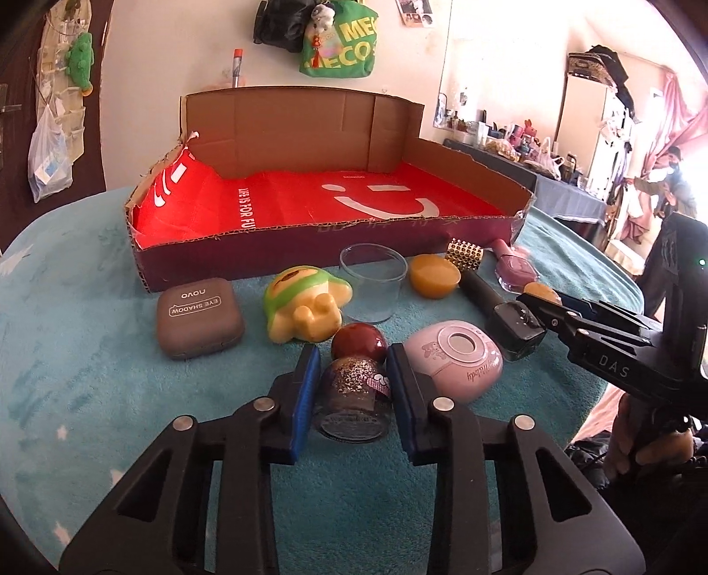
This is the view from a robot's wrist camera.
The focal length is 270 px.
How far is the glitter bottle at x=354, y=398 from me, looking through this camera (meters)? 0.089 meters
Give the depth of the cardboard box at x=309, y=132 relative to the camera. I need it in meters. 0.357 meters
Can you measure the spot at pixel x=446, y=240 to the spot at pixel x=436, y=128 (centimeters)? 143.6 centimeters
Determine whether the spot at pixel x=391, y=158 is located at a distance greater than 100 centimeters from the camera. no
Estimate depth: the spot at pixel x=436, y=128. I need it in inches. 52.0 inches
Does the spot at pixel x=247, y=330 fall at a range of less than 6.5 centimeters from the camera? no
